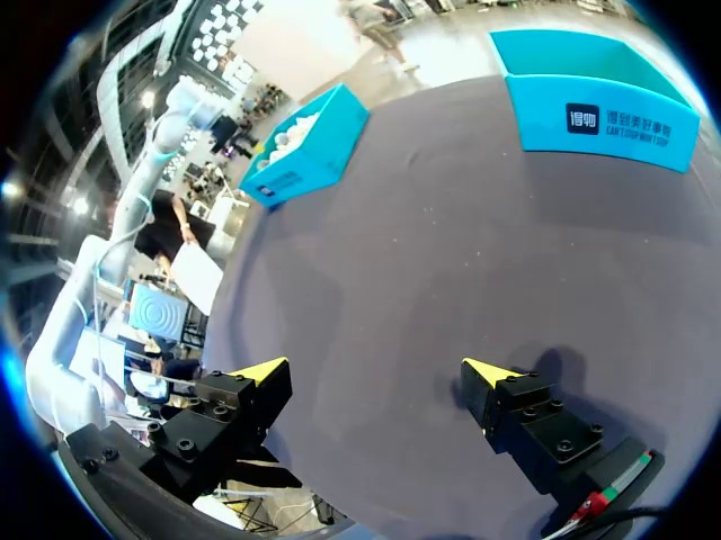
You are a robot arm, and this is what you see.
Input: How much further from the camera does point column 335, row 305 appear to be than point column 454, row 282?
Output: Around 10.5 cm
